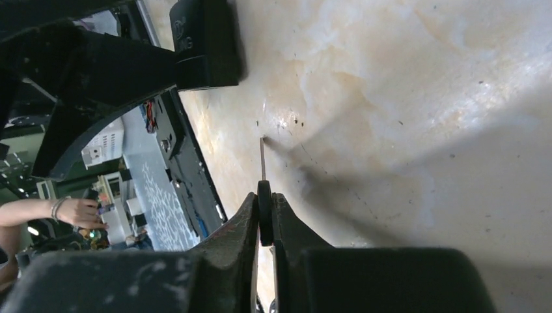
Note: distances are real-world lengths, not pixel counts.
> Say how far the spot at pixel [530, 88] is from the spot at pixel [435, 28].
~2.7 cm.
> am i right that the spot at pixel [521, 49] is further from camera than the spot at pixel [319, 270]
True or false?
True.
> What is the distance between the camera and the spot at pixel [435, 28]?
~7.5 cm.
> How far away from the viewer does the spot at pixel [133, 128] sit?
~50.4 cm.
> How far is the spot at pixel [220, 124] from me, looking through this camera?
~20.7 cm.
> Need depth of the spot at pixel [530, 88] from the camera.
~6.3 cm.
> Is the spot at pixel [450, 154] out past 20 cm from the camera? True or false?
False.
